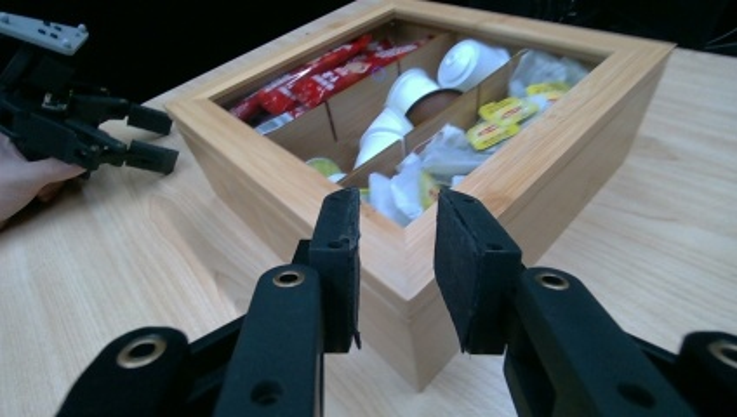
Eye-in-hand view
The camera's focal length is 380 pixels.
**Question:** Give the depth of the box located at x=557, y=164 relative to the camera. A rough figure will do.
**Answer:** 17 centimetres

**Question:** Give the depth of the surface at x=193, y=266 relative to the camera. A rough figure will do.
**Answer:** 27 centimetres

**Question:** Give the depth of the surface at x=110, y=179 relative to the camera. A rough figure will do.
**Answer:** 37 centimetres

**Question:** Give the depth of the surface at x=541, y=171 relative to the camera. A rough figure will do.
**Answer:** 16 centimetres

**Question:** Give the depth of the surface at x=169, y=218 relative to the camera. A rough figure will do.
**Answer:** 31 centimetres

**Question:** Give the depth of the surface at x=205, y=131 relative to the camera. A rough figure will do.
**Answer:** 22 centimetres

